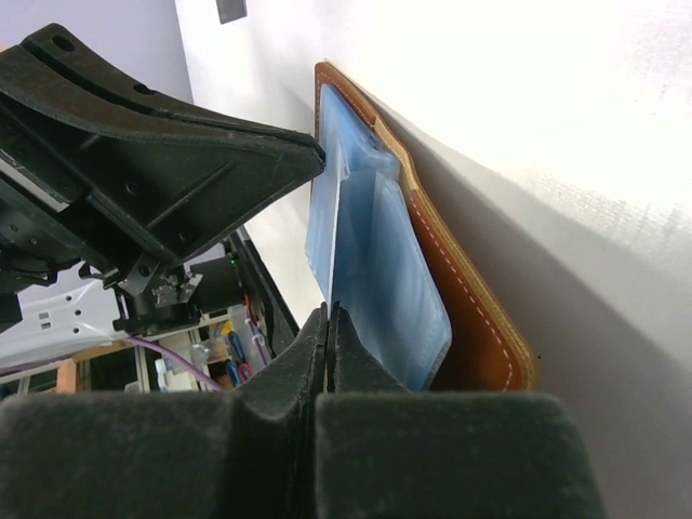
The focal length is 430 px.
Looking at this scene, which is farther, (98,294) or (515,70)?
(98,294)

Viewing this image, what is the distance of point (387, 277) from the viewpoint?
130mm

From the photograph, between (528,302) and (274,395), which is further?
(528,302)

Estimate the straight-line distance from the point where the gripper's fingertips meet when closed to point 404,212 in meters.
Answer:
0.05

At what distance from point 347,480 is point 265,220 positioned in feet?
1.15

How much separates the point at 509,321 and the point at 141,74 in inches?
26.68

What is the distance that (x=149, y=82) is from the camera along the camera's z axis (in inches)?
24.40

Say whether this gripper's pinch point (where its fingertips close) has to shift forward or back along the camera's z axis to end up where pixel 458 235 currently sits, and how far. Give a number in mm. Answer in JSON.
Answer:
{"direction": "back", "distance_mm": 23}

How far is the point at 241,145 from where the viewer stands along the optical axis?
170 millimetres

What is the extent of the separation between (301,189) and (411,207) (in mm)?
143

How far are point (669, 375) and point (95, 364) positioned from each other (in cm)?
265.1

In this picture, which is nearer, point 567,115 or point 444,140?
point 567,115

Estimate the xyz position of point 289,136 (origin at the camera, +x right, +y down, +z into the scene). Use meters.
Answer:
(-0.025, -0.052, 0.177)

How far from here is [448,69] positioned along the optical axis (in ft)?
0.37

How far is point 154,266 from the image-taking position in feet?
0.63

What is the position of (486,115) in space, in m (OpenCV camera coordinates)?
(0.034, -0.036, 0.104)

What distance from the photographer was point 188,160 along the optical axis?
0.17 m

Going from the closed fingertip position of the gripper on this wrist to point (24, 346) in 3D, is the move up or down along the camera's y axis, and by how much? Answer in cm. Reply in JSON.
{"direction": "down", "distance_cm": 6.4}

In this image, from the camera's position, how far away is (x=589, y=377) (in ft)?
0.31

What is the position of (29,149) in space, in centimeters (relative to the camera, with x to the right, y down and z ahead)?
(-11.9, -4.2, 15.6)

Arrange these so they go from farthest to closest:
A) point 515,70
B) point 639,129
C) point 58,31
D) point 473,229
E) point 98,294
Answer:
point 98,294
point 58,31
point 473,229
point 515,70
point 639,129

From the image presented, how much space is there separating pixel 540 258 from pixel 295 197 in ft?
0.63

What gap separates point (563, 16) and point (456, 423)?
8.2 cm

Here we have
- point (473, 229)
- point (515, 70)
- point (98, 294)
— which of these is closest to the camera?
point (515, 70)

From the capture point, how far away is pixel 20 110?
0.503 feet

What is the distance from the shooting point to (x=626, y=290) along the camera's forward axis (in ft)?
0.27

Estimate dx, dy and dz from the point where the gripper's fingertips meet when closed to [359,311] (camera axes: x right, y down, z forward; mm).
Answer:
(10, -2, 2)
